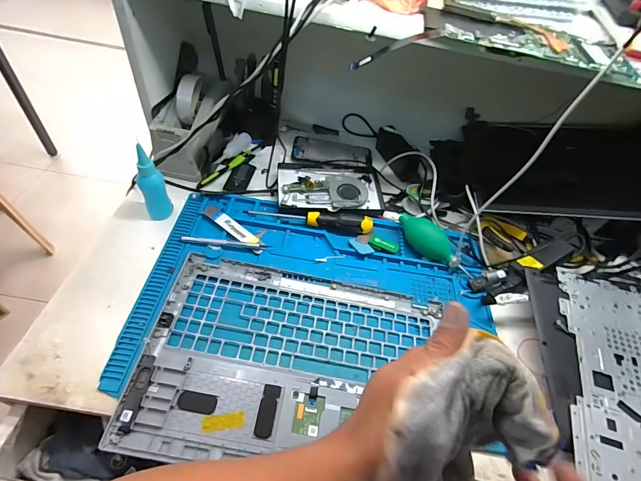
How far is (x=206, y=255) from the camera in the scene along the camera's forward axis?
0.479 metres

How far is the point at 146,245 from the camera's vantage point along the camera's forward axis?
479 millimetres

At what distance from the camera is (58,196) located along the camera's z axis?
1418 millimetres

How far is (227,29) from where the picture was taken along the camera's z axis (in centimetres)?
56.5

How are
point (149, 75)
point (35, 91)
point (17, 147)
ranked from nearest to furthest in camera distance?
1. point (149, 75)
2. point (17, 147)
3. point (35, 91)

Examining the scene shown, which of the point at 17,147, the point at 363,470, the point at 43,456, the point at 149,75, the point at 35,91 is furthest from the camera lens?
the point at 35,91

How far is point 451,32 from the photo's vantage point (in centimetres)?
37.9

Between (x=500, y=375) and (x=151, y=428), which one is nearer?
(x=500, y=375)

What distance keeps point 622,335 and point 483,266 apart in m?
0.183

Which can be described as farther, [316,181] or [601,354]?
[316,181]

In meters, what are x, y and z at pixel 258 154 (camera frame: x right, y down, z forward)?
(-0.115, -0.161, 0.633)

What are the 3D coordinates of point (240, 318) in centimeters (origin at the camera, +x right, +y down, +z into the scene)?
(-10.1, 9.9, 43.0)

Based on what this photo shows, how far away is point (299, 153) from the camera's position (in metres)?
0.654

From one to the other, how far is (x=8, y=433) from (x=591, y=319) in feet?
2.307

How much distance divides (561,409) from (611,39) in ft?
1.562

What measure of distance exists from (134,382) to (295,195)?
1.127 ft

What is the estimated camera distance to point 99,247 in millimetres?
467

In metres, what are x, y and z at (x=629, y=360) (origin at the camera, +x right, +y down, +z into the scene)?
(0.380, 0.147, 0.417)

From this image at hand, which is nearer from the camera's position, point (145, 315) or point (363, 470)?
point (363, 470)

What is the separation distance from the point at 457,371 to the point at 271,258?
32.8 centimetres

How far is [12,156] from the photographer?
58.60 inches

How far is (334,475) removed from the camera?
211 mm

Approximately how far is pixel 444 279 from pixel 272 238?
27.1 centimetres
